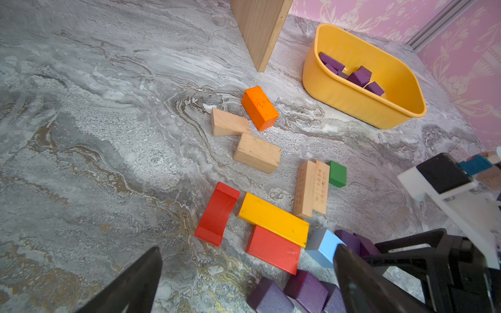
the yellow storage bin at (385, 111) lateral position vs fingertips	right by 253 mm
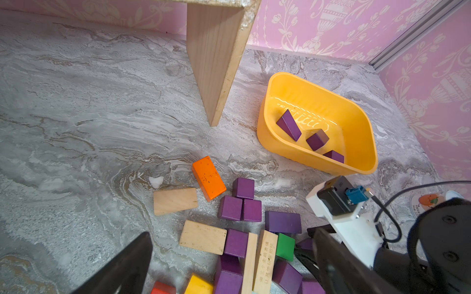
the yellow bin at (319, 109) lateral position vs fingertips	right by 208 mm
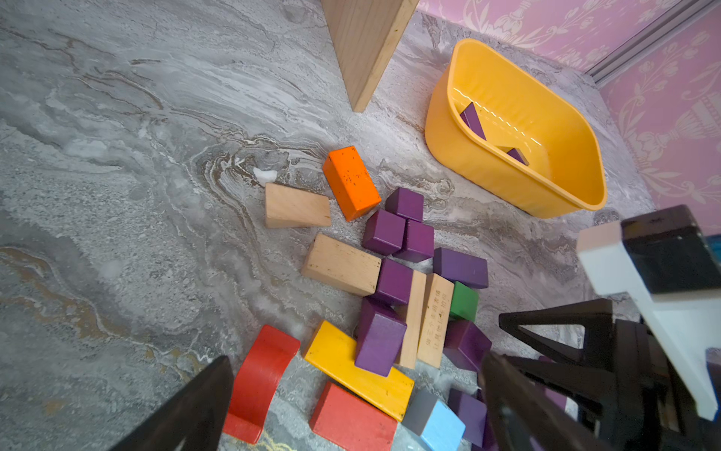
the orange block at (344, 168) lateral position vs fingertips	left by 13 mm
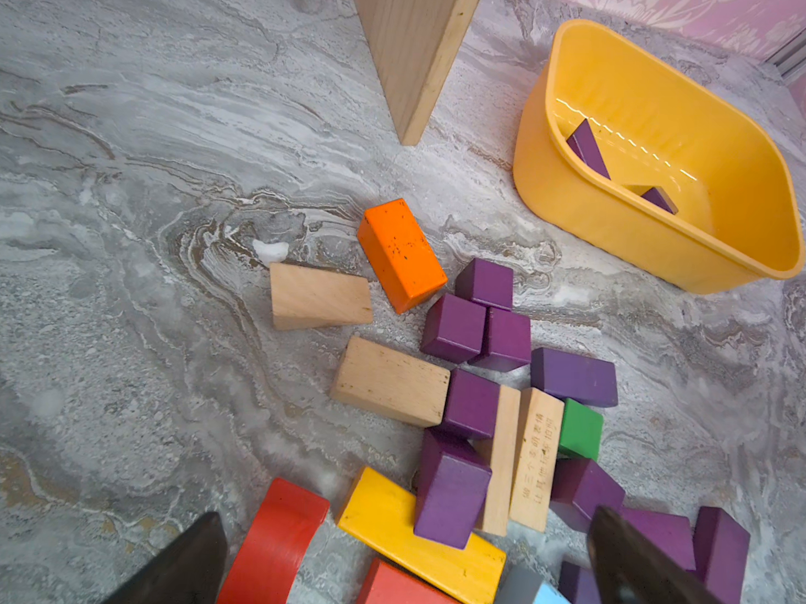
the purple brick at (454, 474) lateral position vs fingertips	right by 23 mm
